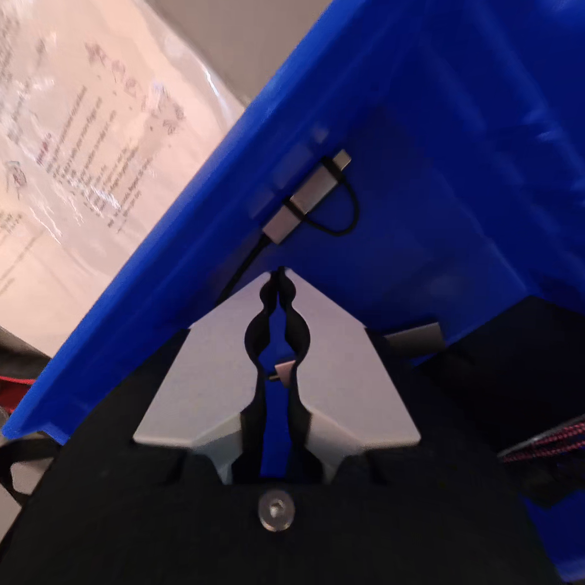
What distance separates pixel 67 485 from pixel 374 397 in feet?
0.217

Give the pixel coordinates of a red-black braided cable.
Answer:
(568, 436)

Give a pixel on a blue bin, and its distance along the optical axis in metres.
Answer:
(423, 141), 0.145 metres

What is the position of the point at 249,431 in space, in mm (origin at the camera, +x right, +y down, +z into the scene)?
(-11, 34, 70)

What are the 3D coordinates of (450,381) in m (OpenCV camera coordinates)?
(0.087, 0.051, 0.169)

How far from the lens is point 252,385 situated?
7.5cm

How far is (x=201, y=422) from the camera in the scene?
65mm

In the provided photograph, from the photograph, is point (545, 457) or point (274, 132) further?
point (545, 457)

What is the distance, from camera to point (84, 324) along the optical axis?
91mm

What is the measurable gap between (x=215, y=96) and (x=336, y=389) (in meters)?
0.156

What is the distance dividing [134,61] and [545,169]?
0.185 m

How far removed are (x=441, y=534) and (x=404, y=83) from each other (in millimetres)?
144

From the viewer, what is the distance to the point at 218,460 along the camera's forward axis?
6.7 centimetres

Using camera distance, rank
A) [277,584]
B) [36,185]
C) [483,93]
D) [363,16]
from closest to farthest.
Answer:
[277,584] < [363,16] < [483,93] < [36,185]

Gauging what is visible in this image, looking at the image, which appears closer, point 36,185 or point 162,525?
point 162,525

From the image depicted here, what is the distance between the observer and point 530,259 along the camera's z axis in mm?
146

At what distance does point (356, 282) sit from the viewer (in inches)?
7.12

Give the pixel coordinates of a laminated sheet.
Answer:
(39,122)

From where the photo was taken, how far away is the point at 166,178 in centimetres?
17.0

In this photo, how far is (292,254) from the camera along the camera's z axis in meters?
0.178
